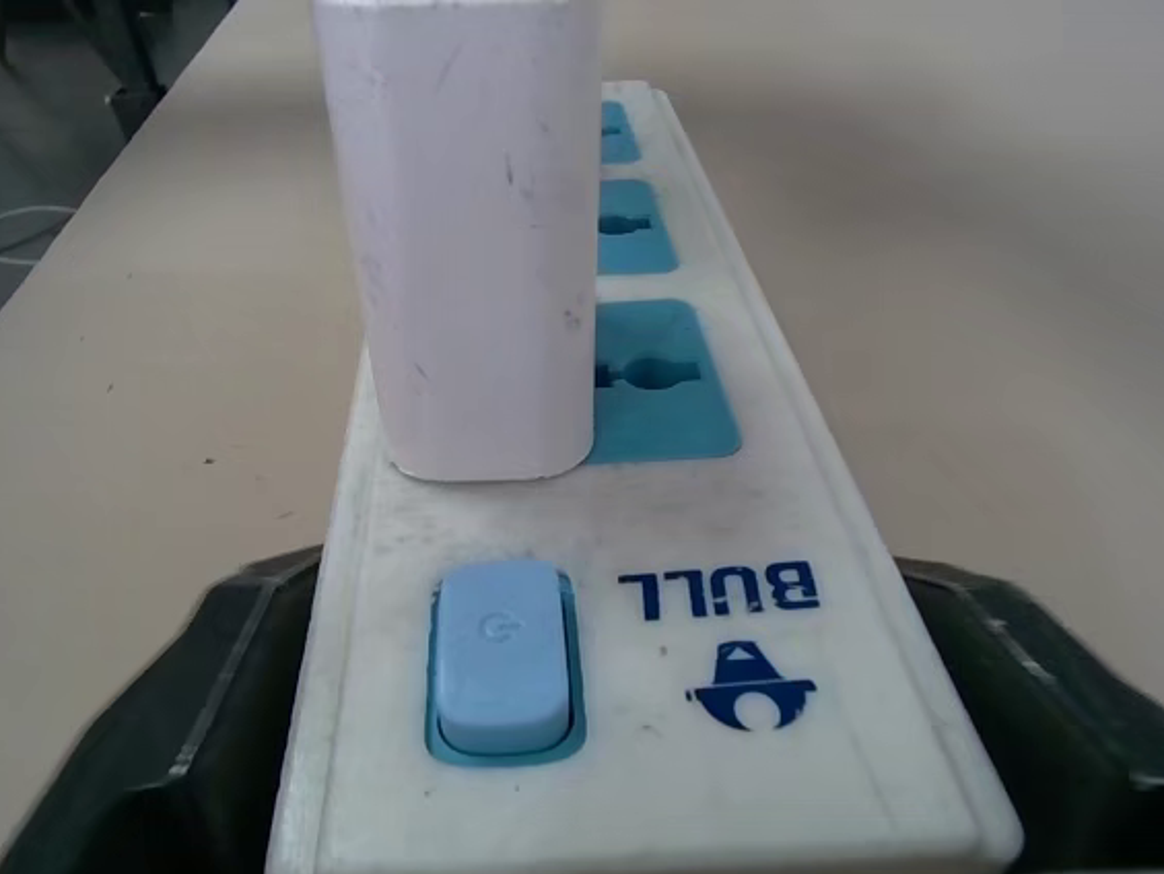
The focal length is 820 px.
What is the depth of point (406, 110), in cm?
6.4
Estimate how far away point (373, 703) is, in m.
0.067
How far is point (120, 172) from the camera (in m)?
0.243
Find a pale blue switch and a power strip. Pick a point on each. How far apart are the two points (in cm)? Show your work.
Pale blue switch: at (501, 648), depth ~ 6.7 cm
Power strip: at (779, 741), depth ~ 6.4 cm
Difference in the image plane ~ 2.3 cm
Depth difference = 6.7 - 6.4 = 0.3 cm
Straight-line distance = sqrt(difference in the image plane**2 + depth difference**2) = sqrt(2.3**2 + 0.3**2) = 2.3 cm
